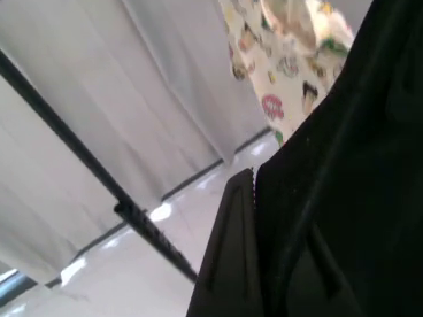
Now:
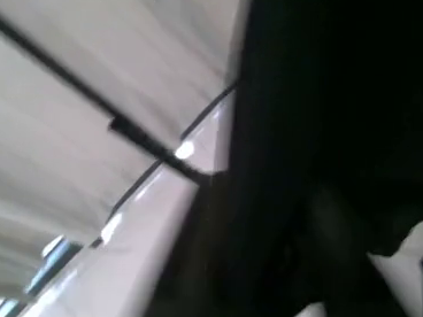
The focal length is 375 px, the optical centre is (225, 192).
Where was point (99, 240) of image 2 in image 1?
[57, 280]
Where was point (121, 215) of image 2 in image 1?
[85, 260]
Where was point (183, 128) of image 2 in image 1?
[166, 189]
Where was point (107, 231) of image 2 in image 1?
[67, 273]
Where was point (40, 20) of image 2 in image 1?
[61, 71]
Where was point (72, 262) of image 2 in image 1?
[22, 297]
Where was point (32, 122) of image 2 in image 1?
[24, 156]
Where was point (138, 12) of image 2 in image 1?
[152, 82]
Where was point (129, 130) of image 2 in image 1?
[130, 213]
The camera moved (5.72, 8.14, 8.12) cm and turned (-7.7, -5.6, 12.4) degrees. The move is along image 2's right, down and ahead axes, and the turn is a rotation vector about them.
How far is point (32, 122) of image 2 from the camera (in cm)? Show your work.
Match in image 1: (24, 156)
Lens distortion: small
Corrected for the turn = (24, 156) rotated by (7.7, 5.6, -12.4) degrees = (58, 147)
Shift in x = 58 - 32 = 26 px
Pixels from centre = 58 - 225 = -167 px
Depth = (focal length × move right - pixels from centre × move ahead) / shift = (375 × 5.72 - (-167) × 8.12) / 26 = (2145 - (-1356.04)) / 26 = 3501.04 / 26 = 134.7 cm
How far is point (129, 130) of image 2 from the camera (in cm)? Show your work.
Match in image 1: (130, 213)
Lens distortion: small
Corrected for the turn = (130, 213) rotated by (7.7, 5.6, -12.4) degrees = (169, 179)
Shift in y = 179 - 130 = 49 px
Pixels from centre = 179 - 192 = -13 px
Depth = (focal length × move down - pixels from centre × move ahead) / shift = (375 × 8.14 - (-13) × 8.12) / 49 = (3052.5 - (-105.56)) / 49 = 3158.06 / 49 = 64.5 cm
